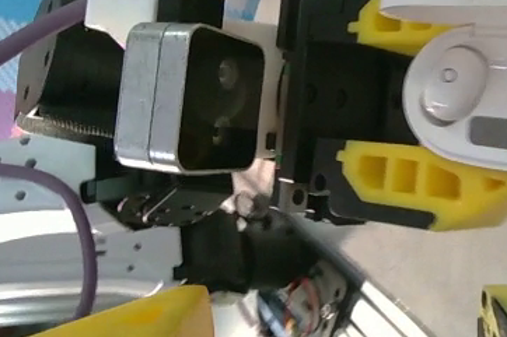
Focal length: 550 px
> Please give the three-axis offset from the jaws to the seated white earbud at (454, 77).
right by 0.032 m; up by 0.011 m; forward by 0.076 m
